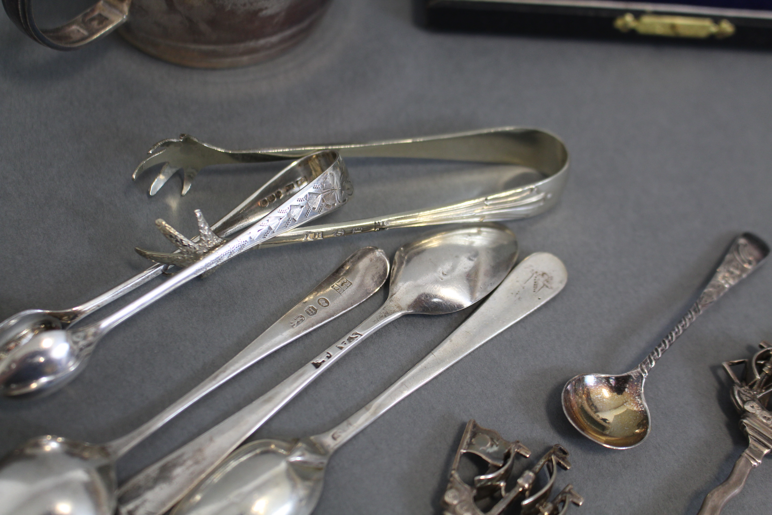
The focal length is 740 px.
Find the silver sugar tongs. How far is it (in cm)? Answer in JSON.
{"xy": [426, 146], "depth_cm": 20.0}
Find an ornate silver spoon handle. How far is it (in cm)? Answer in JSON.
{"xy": [282, 333], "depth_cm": 15.8}
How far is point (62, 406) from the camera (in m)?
0.14
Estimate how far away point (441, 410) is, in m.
0.15
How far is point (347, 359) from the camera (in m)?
0.16
